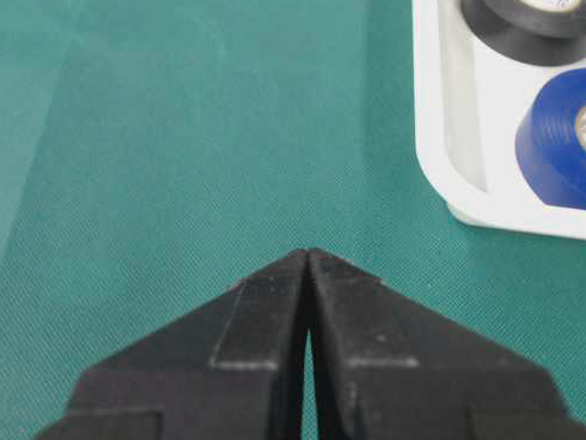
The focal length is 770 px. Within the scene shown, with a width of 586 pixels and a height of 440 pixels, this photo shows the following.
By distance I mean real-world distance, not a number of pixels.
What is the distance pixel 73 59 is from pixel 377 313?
0.272 meters

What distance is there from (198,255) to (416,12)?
0.134 metres

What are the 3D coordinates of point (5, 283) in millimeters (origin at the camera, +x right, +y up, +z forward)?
(-103, -23, 274)

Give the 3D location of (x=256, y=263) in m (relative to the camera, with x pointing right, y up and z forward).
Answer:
(-0.014, -0.017, 0.290)

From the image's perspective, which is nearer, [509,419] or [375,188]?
[509,419]

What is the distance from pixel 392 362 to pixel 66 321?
0.210 metres

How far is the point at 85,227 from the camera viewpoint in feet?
0.953

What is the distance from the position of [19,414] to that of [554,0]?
0.943 feet

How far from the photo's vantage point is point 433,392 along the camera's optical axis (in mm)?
76

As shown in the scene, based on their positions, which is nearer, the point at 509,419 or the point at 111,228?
the point at 509,419

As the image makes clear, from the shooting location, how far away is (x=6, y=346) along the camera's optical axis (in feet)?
0.858

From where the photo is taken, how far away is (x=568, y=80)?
0.330m

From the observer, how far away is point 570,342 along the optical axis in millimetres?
287

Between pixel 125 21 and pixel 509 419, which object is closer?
pixel 509 419

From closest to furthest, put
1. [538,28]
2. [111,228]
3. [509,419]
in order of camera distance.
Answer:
[509,419]
[111,228]
[538,28]

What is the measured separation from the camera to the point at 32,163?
0.995ft

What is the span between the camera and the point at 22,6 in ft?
1.143

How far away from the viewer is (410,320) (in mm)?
101

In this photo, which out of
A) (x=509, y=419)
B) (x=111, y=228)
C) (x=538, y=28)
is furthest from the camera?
(x=538, y=28)

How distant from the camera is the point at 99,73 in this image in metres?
0.332

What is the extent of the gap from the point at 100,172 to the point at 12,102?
0.052 meters

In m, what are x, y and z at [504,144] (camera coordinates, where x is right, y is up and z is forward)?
(0.092, 0.033, 0.334)

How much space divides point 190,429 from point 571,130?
0.277m
